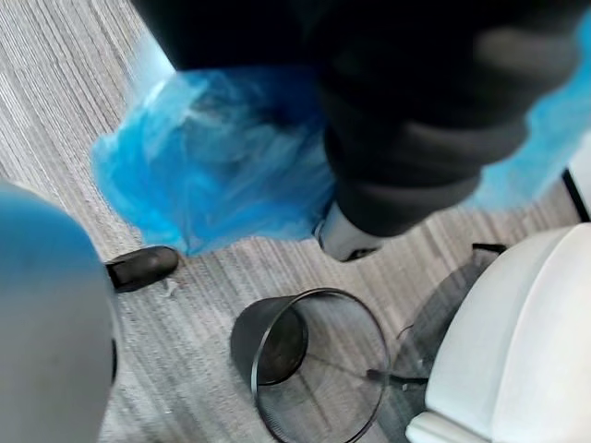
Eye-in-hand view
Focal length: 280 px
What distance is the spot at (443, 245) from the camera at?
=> 0.918 m
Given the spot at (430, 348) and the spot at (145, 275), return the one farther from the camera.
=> The spot at (430, 348)
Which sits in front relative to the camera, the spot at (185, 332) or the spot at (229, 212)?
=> The spot at (229, 212)
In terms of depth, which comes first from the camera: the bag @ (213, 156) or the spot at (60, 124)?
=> The bag @ (213, 156)
